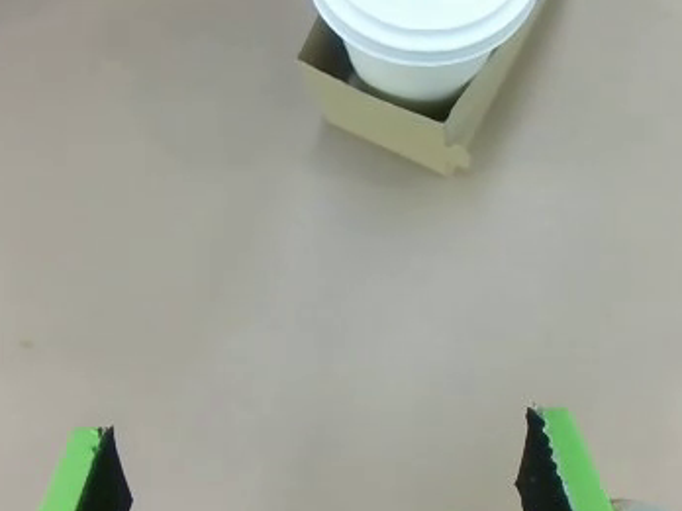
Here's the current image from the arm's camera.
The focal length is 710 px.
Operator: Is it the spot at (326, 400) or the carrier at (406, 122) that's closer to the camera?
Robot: the carrier at (406, 122)
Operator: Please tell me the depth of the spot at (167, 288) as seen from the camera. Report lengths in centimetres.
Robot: 42cm
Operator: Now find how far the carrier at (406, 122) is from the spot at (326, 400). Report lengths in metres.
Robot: 0.16m
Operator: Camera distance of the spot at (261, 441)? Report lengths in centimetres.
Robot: 40cm
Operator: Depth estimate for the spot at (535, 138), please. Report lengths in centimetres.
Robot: 40cm
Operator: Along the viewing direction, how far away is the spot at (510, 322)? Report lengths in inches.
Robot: 15in
